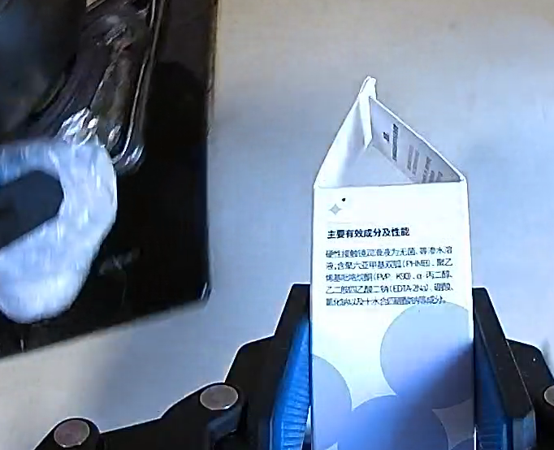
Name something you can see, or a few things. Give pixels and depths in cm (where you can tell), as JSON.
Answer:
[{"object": "plastic wrap", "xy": [58, 235]}, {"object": "open white-and-blue carton", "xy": [395, 316], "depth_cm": 9.4}]

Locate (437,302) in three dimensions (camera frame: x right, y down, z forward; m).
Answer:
(0.031, 0.015, 0.093)

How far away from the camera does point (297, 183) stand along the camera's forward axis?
23.8cm

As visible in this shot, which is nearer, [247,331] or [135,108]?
[247,331]

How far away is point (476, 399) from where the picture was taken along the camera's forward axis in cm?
8.9

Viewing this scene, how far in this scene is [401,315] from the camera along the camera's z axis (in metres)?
0.09

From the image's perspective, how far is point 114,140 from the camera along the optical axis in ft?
1.02

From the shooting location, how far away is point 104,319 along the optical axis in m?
0.27

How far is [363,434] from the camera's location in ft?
0.31

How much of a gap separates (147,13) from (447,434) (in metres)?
0.38

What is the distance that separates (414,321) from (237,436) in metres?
0.04

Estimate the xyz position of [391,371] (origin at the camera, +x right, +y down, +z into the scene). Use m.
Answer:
(0.021, 0.029, 0.093)

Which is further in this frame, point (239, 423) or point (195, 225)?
point (195, 225)

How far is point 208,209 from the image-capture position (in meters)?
0.26

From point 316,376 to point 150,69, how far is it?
288 millimetres

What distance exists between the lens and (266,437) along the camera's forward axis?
7.2cm
